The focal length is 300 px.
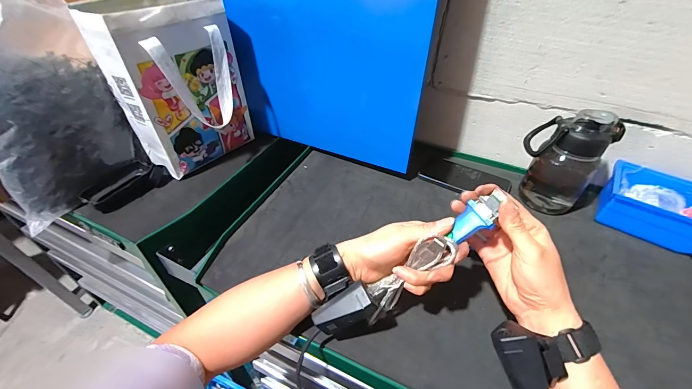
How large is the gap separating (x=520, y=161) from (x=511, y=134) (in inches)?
2.32

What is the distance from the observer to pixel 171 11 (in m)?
0.458

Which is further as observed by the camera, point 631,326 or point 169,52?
point 169,52

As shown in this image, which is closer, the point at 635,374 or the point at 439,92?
the point at 635,374

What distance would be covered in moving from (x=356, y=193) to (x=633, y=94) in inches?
18.18

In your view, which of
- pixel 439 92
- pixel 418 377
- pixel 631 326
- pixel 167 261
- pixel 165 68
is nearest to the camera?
pixel 418 377

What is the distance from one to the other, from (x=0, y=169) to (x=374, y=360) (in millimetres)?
640

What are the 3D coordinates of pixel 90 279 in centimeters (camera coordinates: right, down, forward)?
(-94.2, 31.2, 112.1)

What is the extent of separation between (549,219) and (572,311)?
28.7cm

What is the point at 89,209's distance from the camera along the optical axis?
54.2 cm

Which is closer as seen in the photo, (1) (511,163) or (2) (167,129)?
(2) (167,129)

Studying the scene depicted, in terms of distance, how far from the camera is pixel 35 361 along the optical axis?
1324 mm

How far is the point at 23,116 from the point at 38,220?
0.598 feet

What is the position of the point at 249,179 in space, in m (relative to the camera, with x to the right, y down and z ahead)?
(-0.208, -0.032, 0.653)

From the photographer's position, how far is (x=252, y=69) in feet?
2.015

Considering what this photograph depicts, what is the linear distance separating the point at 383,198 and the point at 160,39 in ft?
1.420

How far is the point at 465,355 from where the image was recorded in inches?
14.14

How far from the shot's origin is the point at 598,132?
460 mm

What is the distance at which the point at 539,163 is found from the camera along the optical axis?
0.513 m

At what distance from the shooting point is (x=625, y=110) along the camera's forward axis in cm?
48.6

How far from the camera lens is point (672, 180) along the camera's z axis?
0.499 meters

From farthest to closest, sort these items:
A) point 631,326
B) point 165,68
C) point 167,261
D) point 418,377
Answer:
point 167,261
point 165,68
point 631,326
point 418,377

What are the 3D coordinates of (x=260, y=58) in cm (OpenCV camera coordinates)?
(-19.0, -30.3, 67.7)
